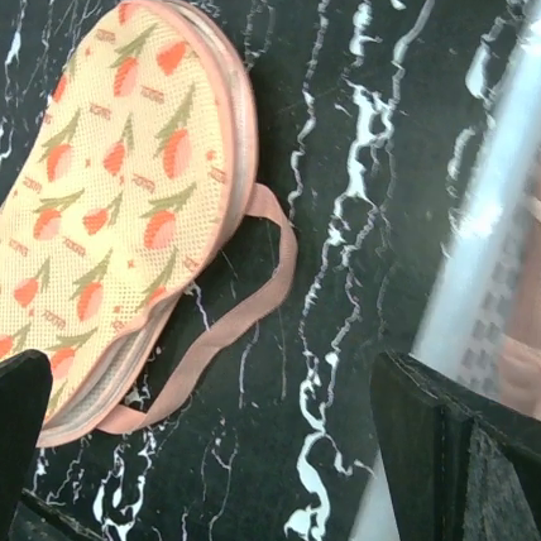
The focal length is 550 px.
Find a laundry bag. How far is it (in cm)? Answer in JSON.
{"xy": [135, 194], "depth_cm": 34.7}
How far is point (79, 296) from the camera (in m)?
0.37
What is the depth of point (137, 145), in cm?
34.2
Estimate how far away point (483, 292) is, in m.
0.18
